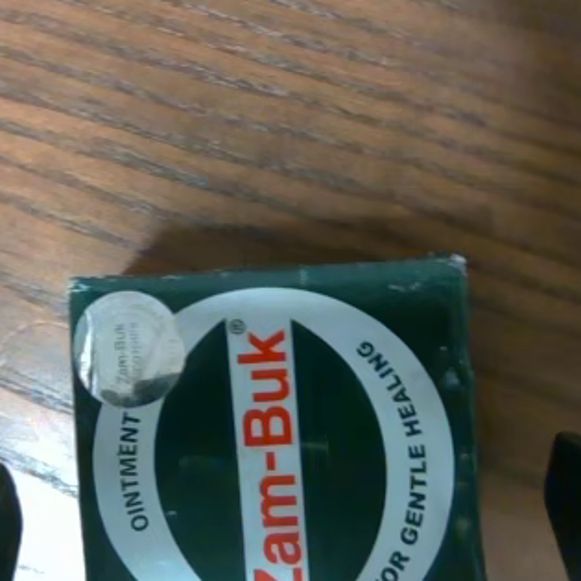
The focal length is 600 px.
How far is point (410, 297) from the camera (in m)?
0.089
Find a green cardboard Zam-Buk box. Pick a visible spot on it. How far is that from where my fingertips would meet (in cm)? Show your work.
Where the fingertips would meet: pixel (260, 503), depth ≈ 9.5 cm
Green cardboard Zam-Buk box: pixel (273, 384), depth ≈ 9.0 cm
Forward = object depth - fingertip depth = 9.0 - 9.5 = -0.5 cm
Right of the fingertips ≈ 0.2 cm
Down from the fingertips ≈ -2.0 cm
Distance = √(forward² + right² + down²) = √((-0.5)² + 0.2² + (-2.0)²) = 2.1 cm
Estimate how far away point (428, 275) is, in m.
0.089
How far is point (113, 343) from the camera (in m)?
0.091
